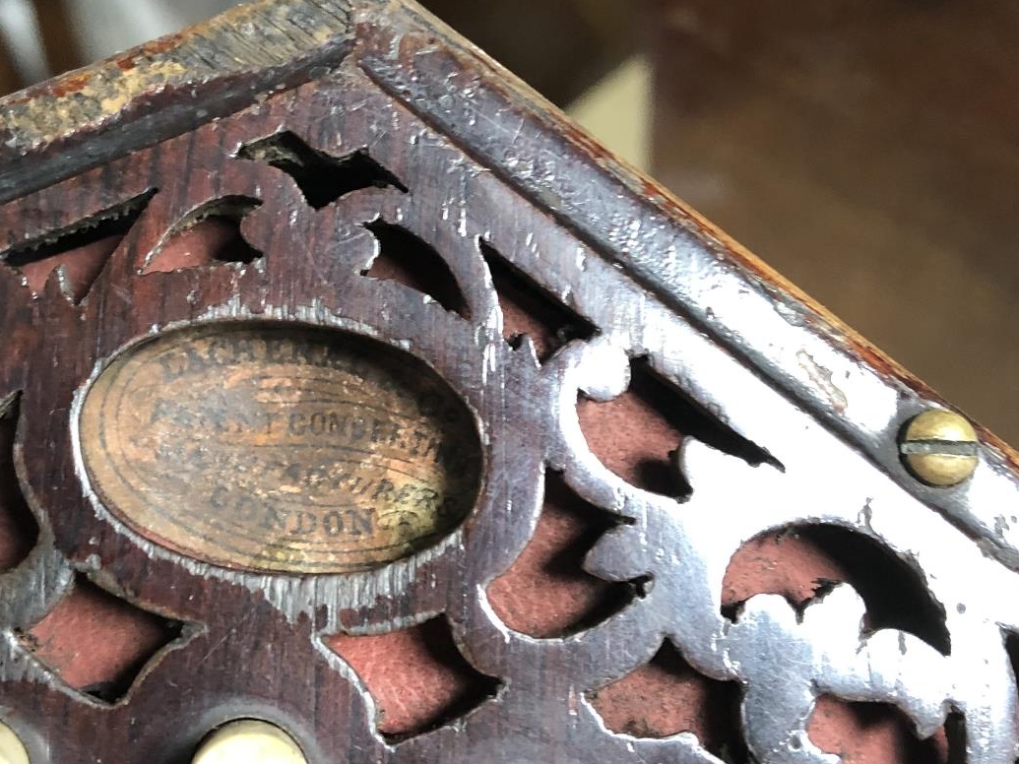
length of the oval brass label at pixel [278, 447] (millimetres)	28
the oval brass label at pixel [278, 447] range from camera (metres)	0.15
